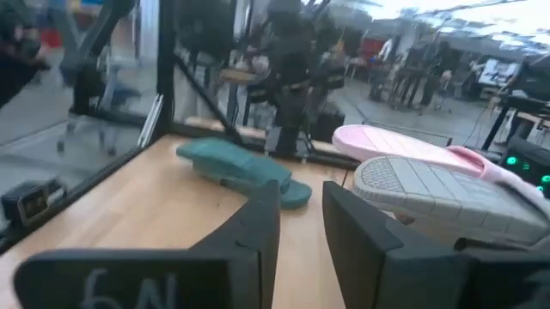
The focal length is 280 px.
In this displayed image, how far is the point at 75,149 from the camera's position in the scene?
2.370 meters

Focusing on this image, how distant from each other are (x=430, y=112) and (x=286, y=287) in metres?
4.316

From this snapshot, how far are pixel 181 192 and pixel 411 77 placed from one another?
4.150 m

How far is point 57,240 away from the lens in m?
0.393

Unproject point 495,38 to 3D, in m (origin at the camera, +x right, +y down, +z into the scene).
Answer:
(2.822, -1.476, 3.510)

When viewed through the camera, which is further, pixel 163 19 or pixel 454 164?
pixel 163 19

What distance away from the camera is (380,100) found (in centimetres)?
408.4

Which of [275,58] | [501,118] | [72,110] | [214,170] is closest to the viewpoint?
[275,58]

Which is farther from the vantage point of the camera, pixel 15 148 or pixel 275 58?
pixel 15 148

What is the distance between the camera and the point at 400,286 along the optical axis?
0.178ft

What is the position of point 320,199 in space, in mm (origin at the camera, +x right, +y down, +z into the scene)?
(107, 103, 633)

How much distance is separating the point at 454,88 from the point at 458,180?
431.9 centimetres

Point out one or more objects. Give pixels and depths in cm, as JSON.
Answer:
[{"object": "teal slipper", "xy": [244, 170], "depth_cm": 57.4}]

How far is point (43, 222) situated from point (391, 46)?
4.269 metres

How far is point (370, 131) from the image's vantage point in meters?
0.424

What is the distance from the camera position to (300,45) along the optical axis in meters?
0.516

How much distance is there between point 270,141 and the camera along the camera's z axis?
81.9cm

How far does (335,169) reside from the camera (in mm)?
796
